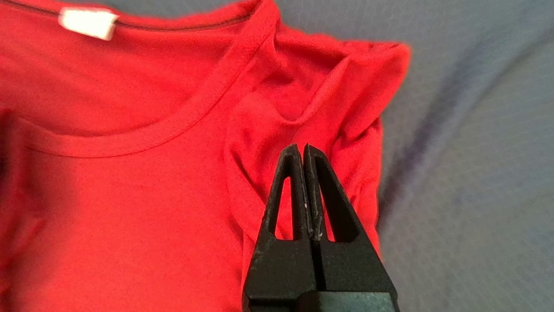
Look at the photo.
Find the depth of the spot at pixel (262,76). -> 7.0 inches.
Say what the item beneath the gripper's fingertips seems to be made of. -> It seems to be made of soft knitted fabric.
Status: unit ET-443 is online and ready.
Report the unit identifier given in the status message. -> ET-443
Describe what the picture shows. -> A black gripper is held over a crumpled red shirt lying on a dark blue-grey cloth surface.
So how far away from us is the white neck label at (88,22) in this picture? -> 6.9 inches.
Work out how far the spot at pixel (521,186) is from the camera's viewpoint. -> 7.7 inches.
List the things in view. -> Red shirt, white tag, dark cloth, black gripper
